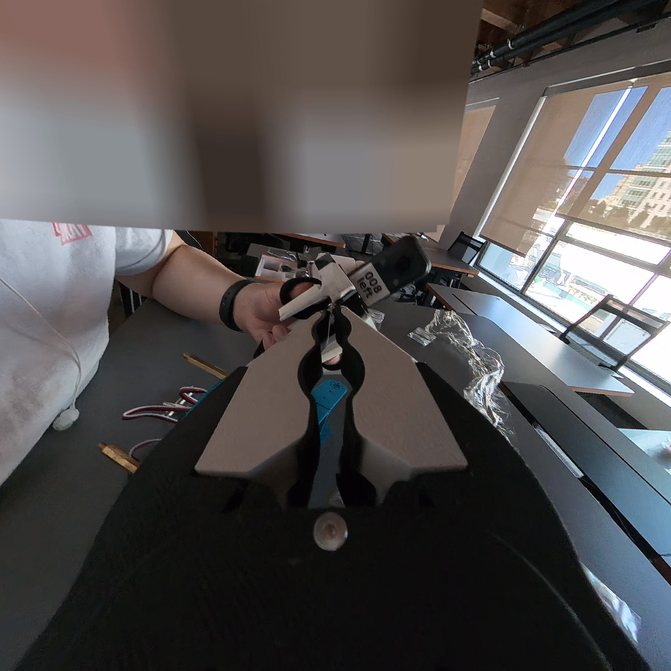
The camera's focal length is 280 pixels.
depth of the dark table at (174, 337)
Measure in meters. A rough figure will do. 0.38 meters.
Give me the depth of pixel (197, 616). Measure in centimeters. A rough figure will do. 4 centimeters.
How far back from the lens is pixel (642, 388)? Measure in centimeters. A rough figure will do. 250 centimeters.
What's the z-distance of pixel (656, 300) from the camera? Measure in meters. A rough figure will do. 2.70 meters.
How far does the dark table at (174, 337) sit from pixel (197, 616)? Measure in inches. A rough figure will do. 16 inches.
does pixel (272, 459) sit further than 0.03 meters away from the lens Yes.
